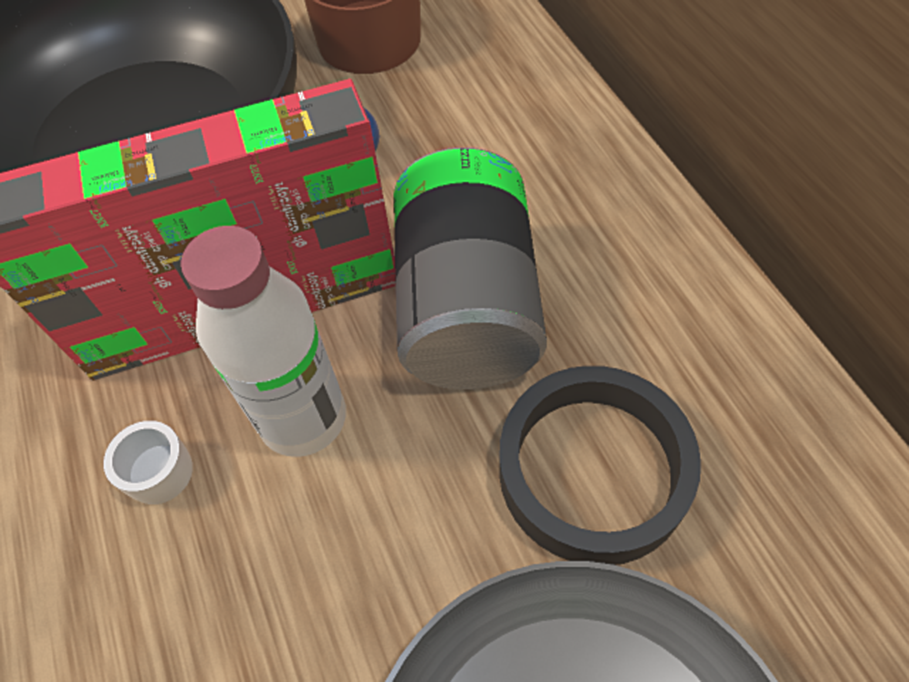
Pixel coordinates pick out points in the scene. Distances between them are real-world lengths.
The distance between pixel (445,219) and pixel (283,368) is 0.11m.
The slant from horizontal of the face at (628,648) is 0°.
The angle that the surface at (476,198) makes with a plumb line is 78°.
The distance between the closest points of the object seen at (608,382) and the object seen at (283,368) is 0.08m.
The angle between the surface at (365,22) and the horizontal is 89°.
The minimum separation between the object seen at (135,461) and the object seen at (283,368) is 0.03m.
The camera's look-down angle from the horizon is 59°.
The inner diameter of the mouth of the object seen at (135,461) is 0.03m.
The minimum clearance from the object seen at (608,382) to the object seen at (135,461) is 0.16m.
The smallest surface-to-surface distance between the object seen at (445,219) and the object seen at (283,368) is 0.03m.
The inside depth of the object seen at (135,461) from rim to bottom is 0.02m.
